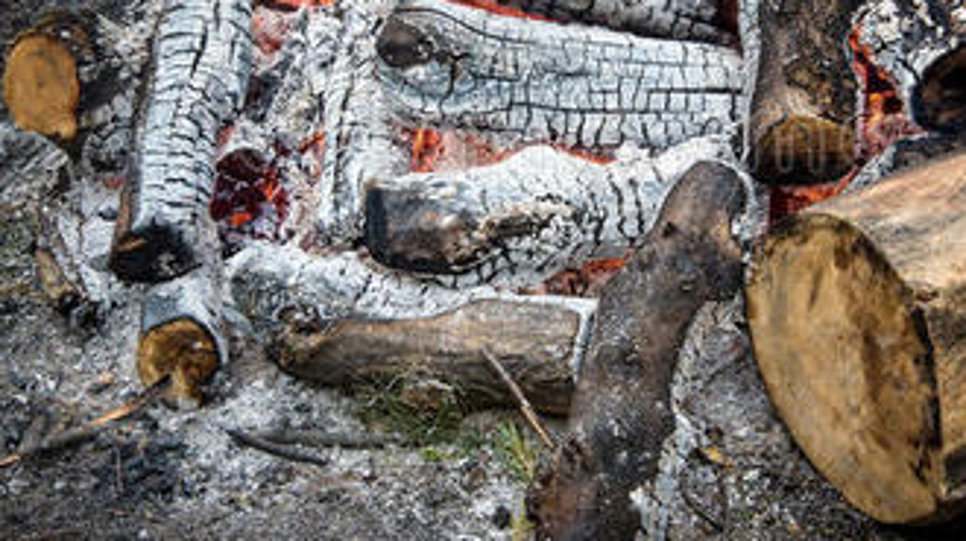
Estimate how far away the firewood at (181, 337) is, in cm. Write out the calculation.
Opposite edges: (182, 276), (181, 405)
Real size ~ 31.9 cm
Size in the image = sqrt((182 - 181)**2 + (405 - 276)**2) = 129 px
Focal length ~ 1120 px
Distance from the camera = focal length * real size / size in the image = 1120 * 31.9 / 129 = 277.0 cm
